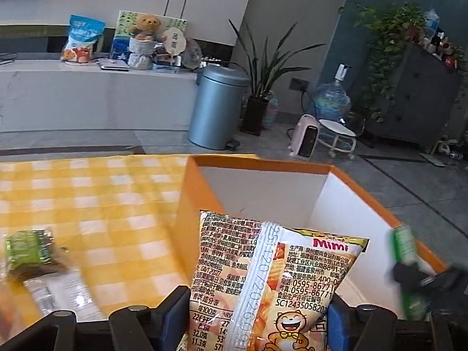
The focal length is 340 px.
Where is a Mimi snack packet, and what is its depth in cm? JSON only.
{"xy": [266, 281], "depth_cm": 12.8}
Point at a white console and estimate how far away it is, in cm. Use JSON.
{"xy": [25, 94], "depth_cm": 120.1}
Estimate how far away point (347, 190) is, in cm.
42.8
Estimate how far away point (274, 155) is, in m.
1.826
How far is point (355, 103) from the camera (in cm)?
250.8
